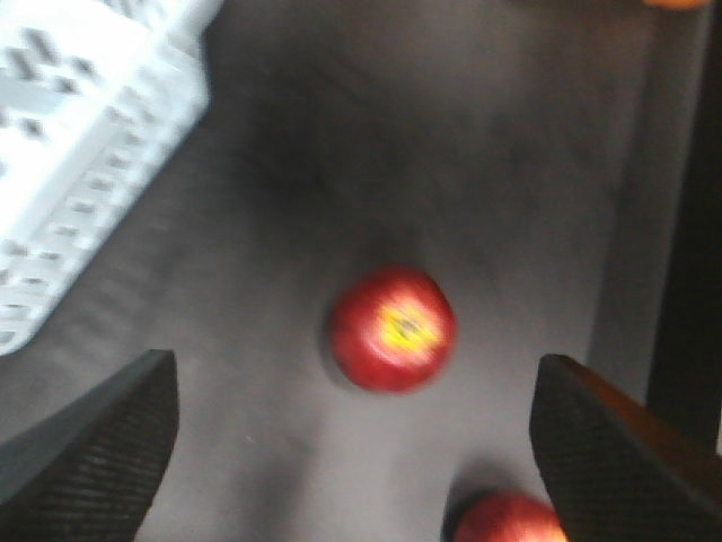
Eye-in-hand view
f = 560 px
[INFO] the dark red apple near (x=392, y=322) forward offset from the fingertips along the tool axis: 17.0 centimetres
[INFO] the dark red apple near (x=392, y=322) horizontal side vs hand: Right
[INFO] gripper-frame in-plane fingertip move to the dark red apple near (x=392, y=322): Right by 1.8 centimetres, down by 7.5 centimetres
